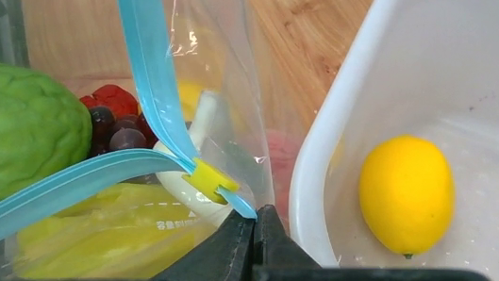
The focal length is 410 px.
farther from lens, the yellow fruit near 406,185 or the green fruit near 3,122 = the yellow fruit
